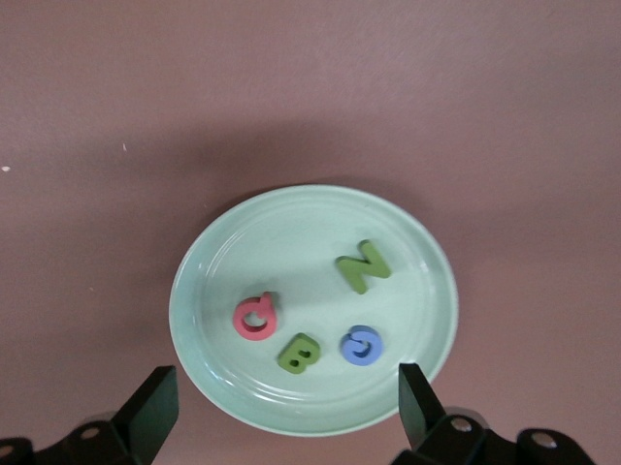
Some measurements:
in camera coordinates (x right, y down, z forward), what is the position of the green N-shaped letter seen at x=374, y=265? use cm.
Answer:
(4.3, 2.2, 26.3)
